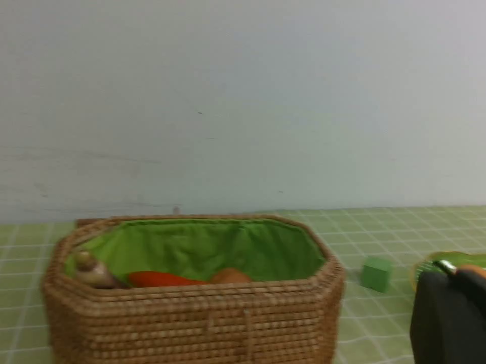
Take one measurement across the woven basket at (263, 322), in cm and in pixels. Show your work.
True span ~ 25.3 cm
Edge pixels: (42, 289), (342, 289)
Span in pixels = 342 - 42 = 300 px
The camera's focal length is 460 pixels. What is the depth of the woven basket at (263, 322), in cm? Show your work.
Distance from the camera = focal length * true span / span in pixels = 460 * 25.3 / 300 = 38.8 cm
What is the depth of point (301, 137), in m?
0.82
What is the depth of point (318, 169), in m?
0.85
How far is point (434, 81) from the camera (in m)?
0.84
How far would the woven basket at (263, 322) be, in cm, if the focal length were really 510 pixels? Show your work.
Distance from the camera = focal length * true span / span in pixels = 510 * 25.3 / 300 = 43.0 cm
